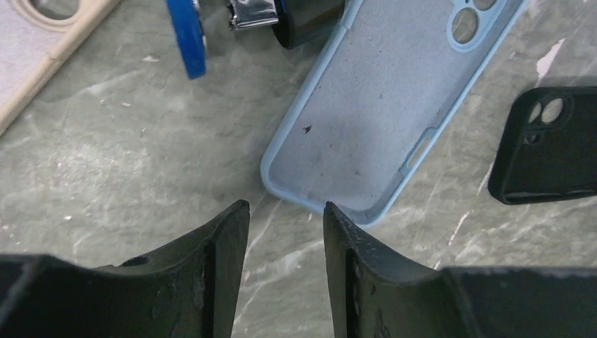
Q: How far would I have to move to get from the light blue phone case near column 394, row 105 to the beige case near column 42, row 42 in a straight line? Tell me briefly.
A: About 15.2 centimeters apart.
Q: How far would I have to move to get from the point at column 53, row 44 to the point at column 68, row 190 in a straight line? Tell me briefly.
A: About 6.3 centimeters apart.
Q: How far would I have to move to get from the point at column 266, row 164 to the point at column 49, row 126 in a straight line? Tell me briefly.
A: About 9.3 centimeters apart.
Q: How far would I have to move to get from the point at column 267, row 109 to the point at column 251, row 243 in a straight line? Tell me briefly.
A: About 7.6 centimeters apart.
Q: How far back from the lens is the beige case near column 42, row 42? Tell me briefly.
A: Looks like 10.8 centimeters.
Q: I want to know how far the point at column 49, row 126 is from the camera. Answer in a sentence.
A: I'd estimate 12.5 centimeters.
